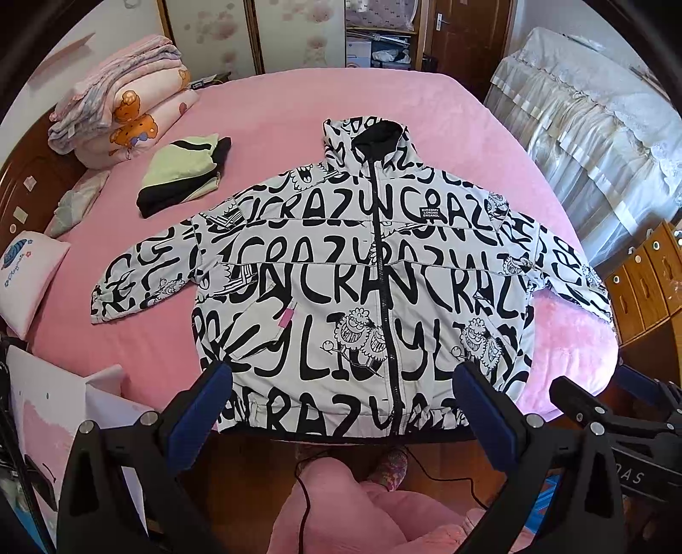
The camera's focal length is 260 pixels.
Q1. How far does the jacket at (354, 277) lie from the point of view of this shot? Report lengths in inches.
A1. 17.8

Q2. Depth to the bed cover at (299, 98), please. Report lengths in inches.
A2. 35.0

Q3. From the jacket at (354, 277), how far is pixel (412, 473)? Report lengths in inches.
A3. 28.5

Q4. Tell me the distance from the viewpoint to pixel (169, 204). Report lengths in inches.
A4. 22.5

